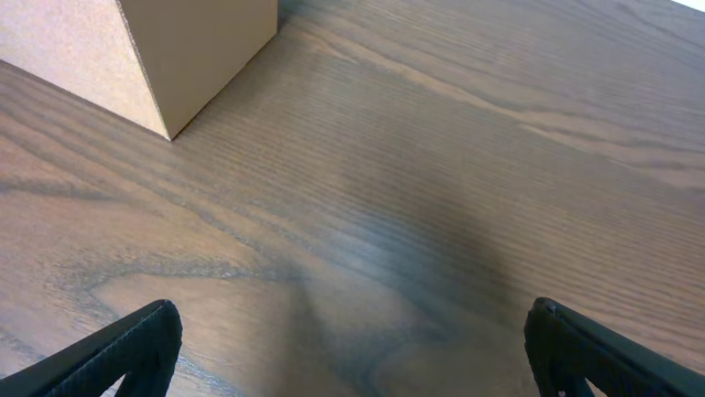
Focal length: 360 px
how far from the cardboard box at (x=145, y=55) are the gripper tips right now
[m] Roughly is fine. 0.16 m
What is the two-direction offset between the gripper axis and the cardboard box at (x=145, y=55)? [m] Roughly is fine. left by 0.10 m / up by 0.06 m
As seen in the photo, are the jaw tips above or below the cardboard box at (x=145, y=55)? below
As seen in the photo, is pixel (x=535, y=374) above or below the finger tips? below
